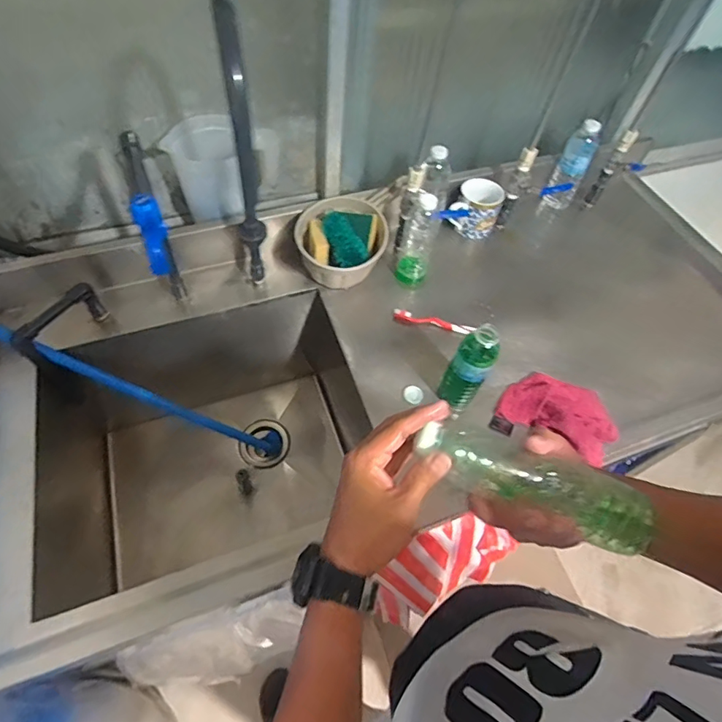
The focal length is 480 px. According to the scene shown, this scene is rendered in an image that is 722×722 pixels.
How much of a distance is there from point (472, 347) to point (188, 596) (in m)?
0.51

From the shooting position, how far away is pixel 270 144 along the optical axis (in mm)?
844

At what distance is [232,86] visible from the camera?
44.5 cm

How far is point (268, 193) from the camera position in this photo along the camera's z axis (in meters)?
1.02

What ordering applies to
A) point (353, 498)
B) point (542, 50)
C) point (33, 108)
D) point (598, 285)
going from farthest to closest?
point (598, 285) → point (542, 50) → point (33, 108) → point (353, 498)

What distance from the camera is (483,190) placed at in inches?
40.02

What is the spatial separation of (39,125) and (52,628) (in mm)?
753

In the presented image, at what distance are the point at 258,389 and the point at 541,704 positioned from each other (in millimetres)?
938

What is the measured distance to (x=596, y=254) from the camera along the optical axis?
1.08 metres

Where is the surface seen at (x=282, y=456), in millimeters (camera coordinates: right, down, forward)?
(-185, 217, 1157)

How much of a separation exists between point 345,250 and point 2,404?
0.63 m

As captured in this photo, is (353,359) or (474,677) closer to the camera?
(474,677)

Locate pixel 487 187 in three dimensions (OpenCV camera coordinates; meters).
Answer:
(0.268, -0.372, 1.008)

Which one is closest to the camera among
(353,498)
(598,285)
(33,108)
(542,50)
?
(353,498)

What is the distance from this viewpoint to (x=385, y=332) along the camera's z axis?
92.3 centimetres

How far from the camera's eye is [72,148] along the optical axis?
804mm

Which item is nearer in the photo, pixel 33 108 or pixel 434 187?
pixel 33 108

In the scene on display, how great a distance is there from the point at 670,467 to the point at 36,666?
1.76m

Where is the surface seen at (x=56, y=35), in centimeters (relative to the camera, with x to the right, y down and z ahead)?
(-45.6, -48.8, 66.2)

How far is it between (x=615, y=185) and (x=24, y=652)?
1.35 metres

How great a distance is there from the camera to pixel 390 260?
1010 millimetres

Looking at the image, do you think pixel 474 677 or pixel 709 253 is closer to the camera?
pixel 474 677

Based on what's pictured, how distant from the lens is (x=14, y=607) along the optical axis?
64.2 centimetres
